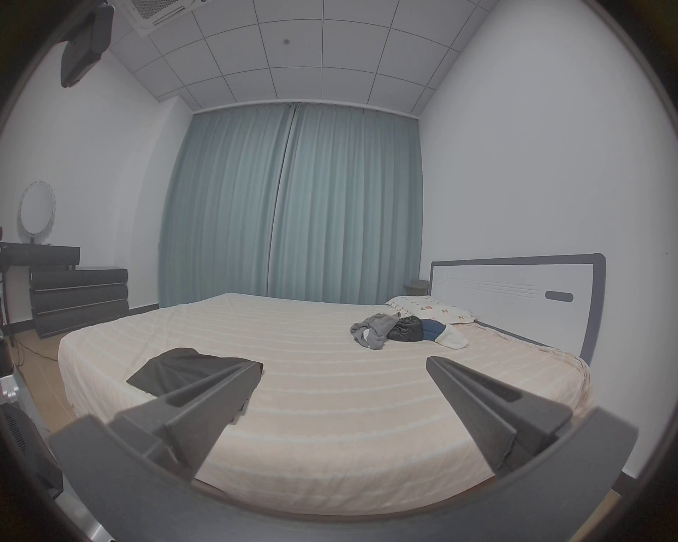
**Question:** What depth does the camera see point (248, 162) at?
Options: 1.83 m | 3.23 m
**Answer:** 1.83 m

**Question:** Which sits closer to the camera, point (495, 308) or point (182, 334), in this frame?
Options: point (182, 334) | point (495, 308)
**Answer:** point (182, 334)

**Question:** Find the distance between point (183, 343) and the camera.
Options: 2.14 m | 0.51 m | 4.39 m | 1.04 m
**Answer:** 0.51 m

**Question:** What's the z-distance of point (398, 164) from the camera?
Options: 1.97 m | 0.92 m
**Answer:** 1.97 m

**Question:** How long would a straight line from point (182, 334) to point (183, 343) be?
Options: 0.20 m | 0.04 m | 0.02 m | 0.09 m
**Answer:** 0.09 m

**Question:** How much distance lies between point (248, 162) and point (398, 164), point to point?
Options: 1.79 m | 3.68 m
**Answer:** 1.79 m

**Question:** How far from the camera would you say point (203, 191) is?
Options: 1.80 m | 17.80 m | 8.29 m | 3.86 m
**Answer:** 1.80 m

